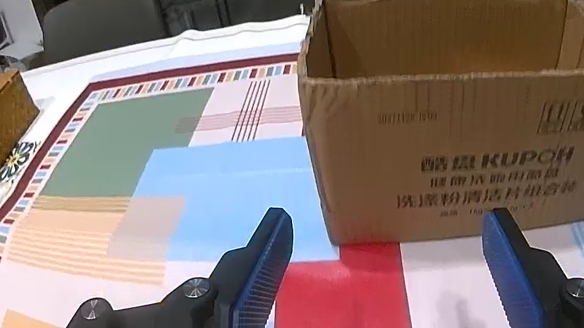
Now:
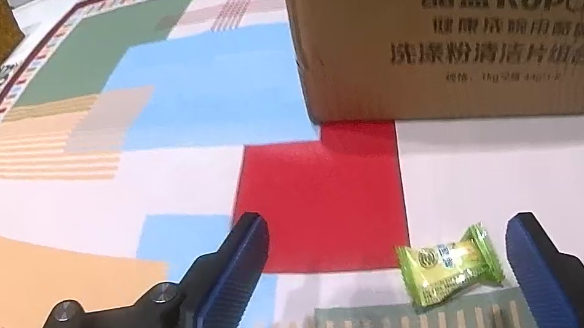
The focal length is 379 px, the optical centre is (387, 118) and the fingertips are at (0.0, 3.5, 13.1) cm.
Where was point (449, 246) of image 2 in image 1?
out of view
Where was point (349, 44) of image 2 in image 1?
[363, 197]
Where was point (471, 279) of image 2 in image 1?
out of view
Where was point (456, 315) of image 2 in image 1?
out of view
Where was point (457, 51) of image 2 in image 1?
[449, 198]
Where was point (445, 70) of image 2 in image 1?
[439, 210]
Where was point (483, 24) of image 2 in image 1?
[470, 179]
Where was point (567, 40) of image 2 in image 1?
[539, 182]
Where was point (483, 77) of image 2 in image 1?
[470, 212]
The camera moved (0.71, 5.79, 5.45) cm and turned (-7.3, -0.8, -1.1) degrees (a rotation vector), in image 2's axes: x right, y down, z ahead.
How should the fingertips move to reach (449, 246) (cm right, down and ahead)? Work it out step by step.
Same point in image 1: out of view, so can't triangulate
Depth: about 16.6 cm
Right of the camera: about 2.9 cm
Down from the camera: about 5.9 cm
From the fingertips = (right, down, depth) - fingertips = (2.9, 5.9, 16.6) - (0.0, 3.5, 13.1) = (2.9, 2.4, 3.5) cm
Between the fingers? no
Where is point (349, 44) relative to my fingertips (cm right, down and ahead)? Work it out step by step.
Same point in image 1: (363, 197)
Lens distortion: small
Corrected for the turn = (363, 197) rotated by (7.3, 0.8, 1.1) degrees = (368, 147)
Parallax in y = 147 - 44 = 103 px
Pixels from centre = 147 - 118 = 29 px
Depth = (focal length * move down - pixels from centre * move ahead) / parallax = (379 * 5.79 - 29 * 5.45) / 103 = (2194.41 - 158.05) / 103 = 2036.36 / 103 = 19.8 cm
Right of the camera = (x - centre x) * depth / focal length = (349 - 387) * 19.8 / 379 = -2.0 cm
Down from the camera = (y - centre y) * depth / focal length = (44 - 118) * 19.8 / 379 = -3.9 cm
From the fingertips = (right, down, depth) - fingertips = (-2.0, -3.9, 19.8) - (0.0, 3.5, 13.1) = (-2.0, -7.4, 6.7) cm
Between the fingers? no
